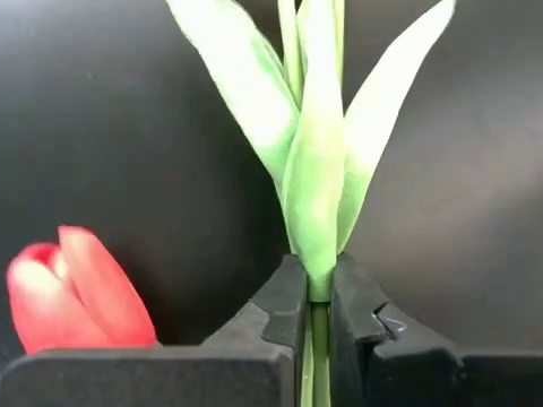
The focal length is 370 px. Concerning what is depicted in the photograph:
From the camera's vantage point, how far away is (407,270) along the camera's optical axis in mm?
136

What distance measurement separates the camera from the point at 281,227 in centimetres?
13.2

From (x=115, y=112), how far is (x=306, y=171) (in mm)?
80

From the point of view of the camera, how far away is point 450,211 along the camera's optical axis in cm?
14.1

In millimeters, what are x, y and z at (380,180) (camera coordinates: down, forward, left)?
(-9, 140, -42)

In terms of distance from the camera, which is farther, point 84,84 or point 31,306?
point 84,84

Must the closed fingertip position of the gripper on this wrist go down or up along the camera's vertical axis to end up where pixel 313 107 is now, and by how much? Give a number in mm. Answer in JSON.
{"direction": "up", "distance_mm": 44}

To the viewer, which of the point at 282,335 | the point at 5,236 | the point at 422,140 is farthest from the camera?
the point at 422,140

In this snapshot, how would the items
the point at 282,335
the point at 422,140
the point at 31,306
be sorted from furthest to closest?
the point at 422,140, the point at 31,306, the point at 282,335

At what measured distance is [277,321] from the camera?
65 mm

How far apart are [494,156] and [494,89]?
0.095ft

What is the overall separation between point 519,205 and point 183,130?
0.135 meters

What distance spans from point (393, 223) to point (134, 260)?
0.094m

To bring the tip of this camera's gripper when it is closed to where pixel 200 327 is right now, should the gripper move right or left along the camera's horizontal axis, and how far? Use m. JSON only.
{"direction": "left", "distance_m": 0.035}

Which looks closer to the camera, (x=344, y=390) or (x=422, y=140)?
(x=344, y=390)

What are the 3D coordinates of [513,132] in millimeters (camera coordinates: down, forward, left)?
(-29, 149, -100)

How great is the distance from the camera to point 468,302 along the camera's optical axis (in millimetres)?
137

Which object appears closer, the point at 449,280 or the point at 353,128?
the point at 353,128

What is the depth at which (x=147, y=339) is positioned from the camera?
0.100m

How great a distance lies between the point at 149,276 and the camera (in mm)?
125

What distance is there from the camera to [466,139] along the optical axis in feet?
0.480

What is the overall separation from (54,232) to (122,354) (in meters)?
0.107

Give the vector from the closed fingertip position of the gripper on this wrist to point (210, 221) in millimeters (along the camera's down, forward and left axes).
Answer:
(-14, 21, 32)

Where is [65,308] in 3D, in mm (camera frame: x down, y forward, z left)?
(26, 90, 51)

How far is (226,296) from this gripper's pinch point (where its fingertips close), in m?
0.034

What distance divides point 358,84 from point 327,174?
0.068 meters

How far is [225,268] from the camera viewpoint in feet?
0.420
